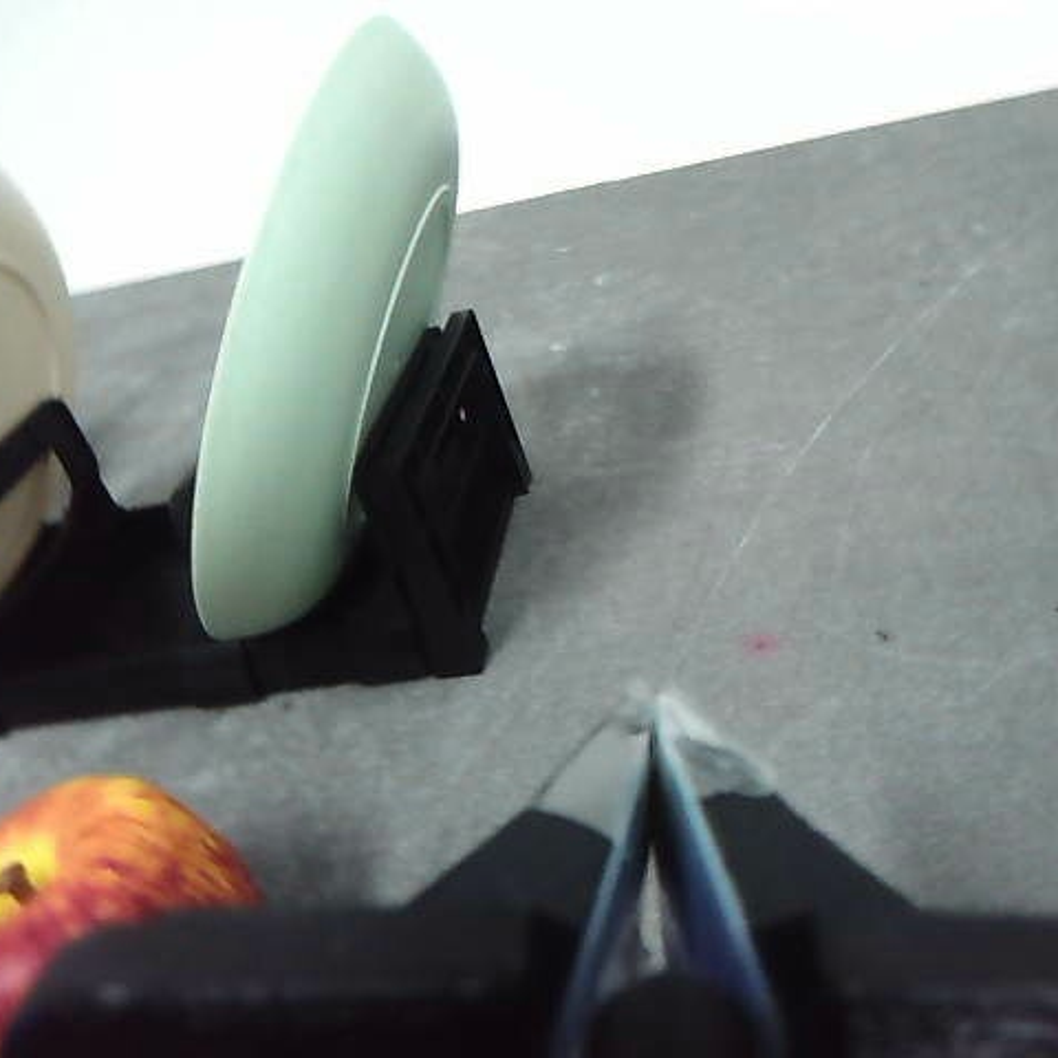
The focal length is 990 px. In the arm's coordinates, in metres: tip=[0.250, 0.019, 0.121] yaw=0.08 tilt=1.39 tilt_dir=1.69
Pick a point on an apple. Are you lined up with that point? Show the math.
Apple: at (76, 893)
Where the gripper would land if lowered vertically: below the picture
Gap right in the picture ≈ -0.129 m
Gap up in the picture ≈ 0.029 m
Picture right, in the arm's axes = (cos(yaw), sin(yaw)) = (cos(0.08), sin(0.08)) = (0.997, 0.080)
Picture up, in the arm's axes = (-sin(yaw), cos(yaw)) = (-0.080, 0.997)
Move = gap right × picture right + gap up × picture up = -0.129 × (0.997, 0.080) + 0.029 × (-0.080, 0.997) = (-0.131, 0.019) m
Goal = tip + move = (0.250, 0.019) + (-0.131, 0.019) = (0.119, 0.038) m
Distance to move = √((-0.131)² + 0.019²) = 0.132 m
Lined up (within 0.02 m)? 0.132 ≥ 0.02, so no
